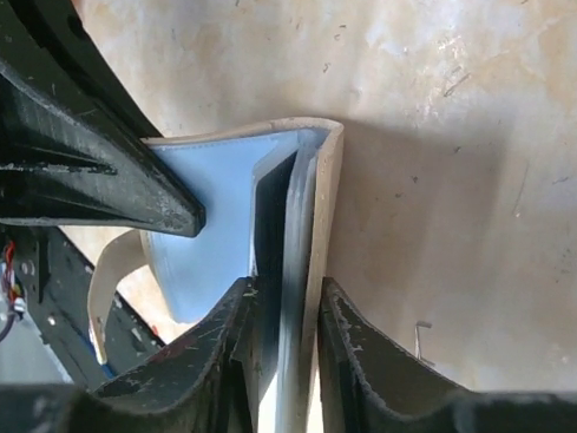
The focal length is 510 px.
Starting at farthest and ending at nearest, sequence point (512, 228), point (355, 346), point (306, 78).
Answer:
point (306, 78) → point (512, 228) → point (355, 346)

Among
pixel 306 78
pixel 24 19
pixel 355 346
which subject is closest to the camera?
pixel 355 346

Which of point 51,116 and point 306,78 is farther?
point 306,78

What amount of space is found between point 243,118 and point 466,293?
122mm

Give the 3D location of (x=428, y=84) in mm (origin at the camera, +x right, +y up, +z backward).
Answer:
(44, 41, -157)

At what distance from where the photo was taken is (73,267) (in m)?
0.409

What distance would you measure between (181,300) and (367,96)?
114mm

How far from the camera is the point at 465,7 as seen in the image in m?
0.145

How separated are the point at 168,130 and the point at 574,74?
0.203m

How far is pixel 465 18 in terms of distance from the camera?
0.146 m

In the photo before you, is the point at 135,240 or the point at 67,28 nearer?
the point at 67,28

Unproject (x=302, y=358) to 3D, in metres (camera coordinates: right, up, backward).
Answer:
(0.004, -0.039, -0.139)

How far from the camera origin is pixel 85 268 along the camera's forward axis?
0.392 m

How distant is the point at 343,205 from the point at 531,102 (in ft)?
0.249

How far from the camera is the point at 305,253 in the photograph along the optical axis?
13.4cm

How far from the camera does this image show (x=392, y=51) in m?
0.166

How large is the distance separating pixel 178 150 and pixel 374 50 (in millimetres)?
76

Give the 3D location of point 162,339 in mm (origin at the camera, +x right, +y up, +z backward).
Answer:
(-78, -76, -316)

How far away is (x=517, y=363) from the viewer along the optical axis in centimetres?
14.8

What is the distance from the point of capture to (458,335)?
16.1 cm

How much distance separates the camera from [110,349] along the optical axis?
37.1 centimetres

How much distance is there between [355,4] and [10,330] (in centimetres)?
56.2

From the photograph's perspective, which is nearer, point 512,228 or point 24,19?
point 512,228
